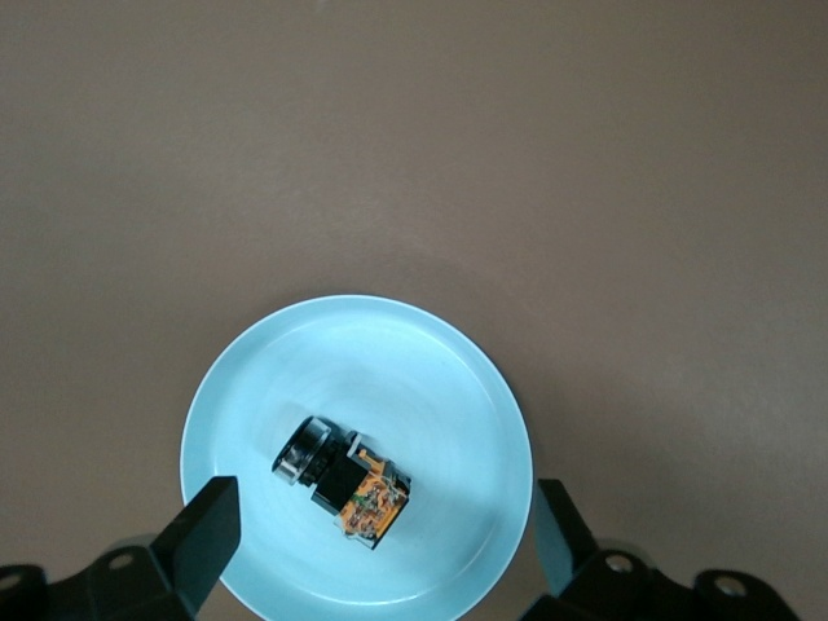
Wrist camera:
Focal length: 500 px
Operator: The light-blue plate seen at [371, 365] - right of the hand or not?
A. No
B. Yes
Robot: A
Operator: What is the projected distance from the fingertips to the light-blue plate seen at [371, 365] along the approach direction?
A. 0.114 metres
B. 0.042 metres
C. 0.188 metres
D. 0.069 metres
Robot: A
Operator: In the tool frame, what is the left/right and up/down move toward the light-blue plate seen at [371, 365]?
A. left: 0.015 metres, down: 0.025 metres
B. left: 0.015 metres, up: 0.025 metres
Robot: B
